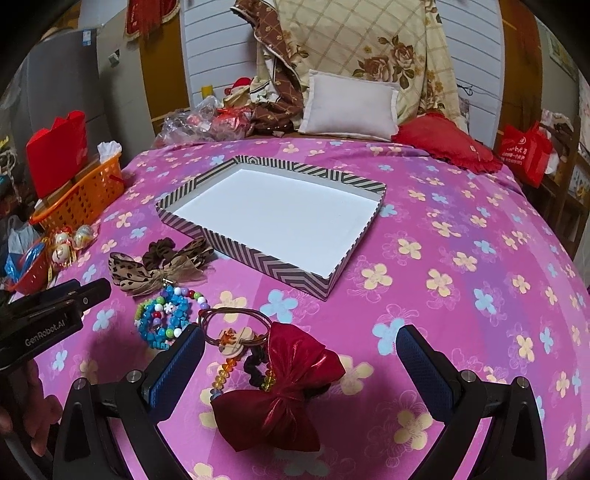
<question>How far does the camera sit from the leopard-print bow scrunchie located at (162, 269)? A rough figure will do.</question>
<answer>Depth: 25cm.</answer>
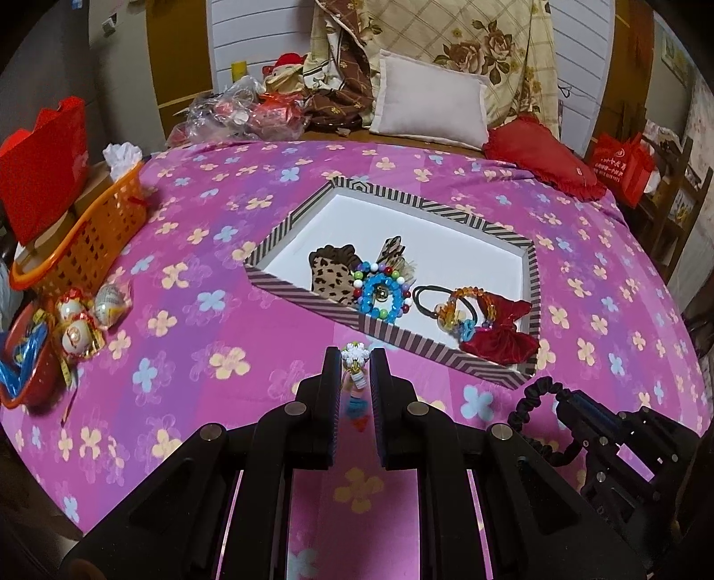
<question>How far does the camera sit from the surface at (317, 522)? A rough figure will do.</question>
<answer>Depth: 16cm.</answer>
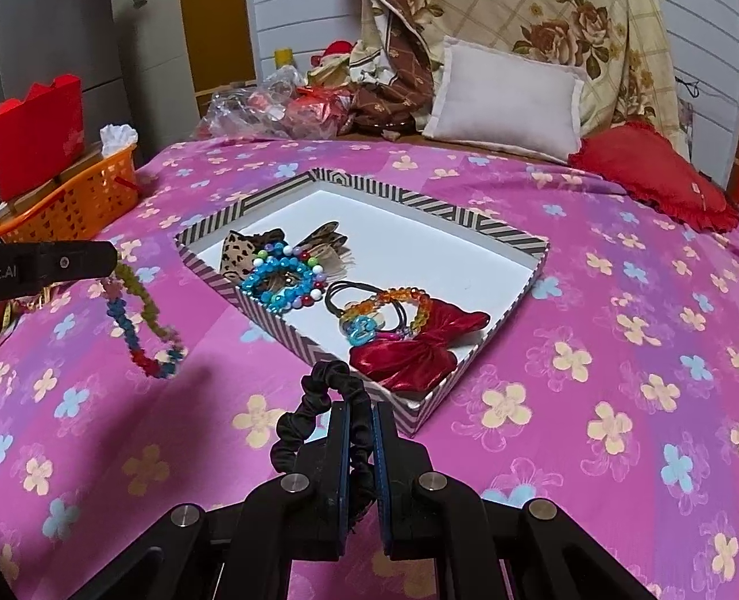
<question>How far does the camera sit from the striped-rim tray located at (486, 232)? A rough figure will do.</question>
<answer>Depth: 35cm.</answer>
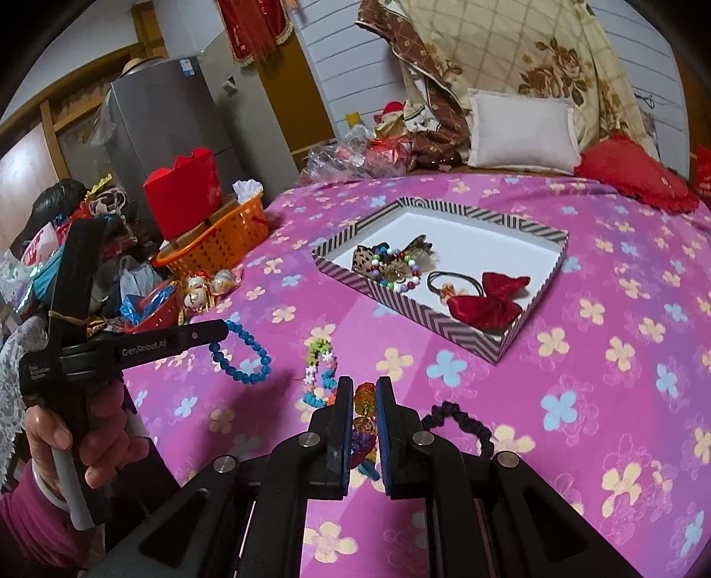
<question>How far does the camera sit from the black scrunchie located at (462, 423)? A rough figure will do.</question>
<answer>Depth: 20cm.</answer>
